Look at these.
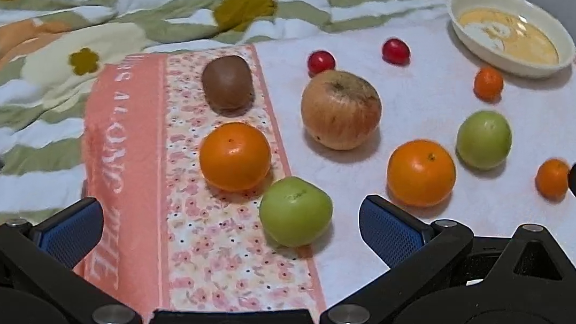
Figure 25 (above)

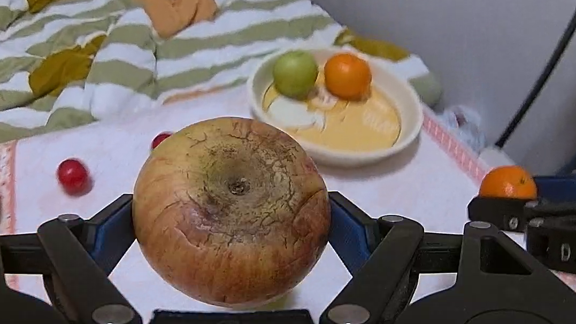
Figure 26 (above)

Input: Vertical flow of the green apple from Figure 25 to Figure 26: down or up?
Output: up
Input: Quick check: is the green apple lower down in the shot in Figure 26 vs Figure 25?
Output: no
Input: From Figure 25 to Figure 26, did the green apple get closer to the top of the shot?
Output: yes
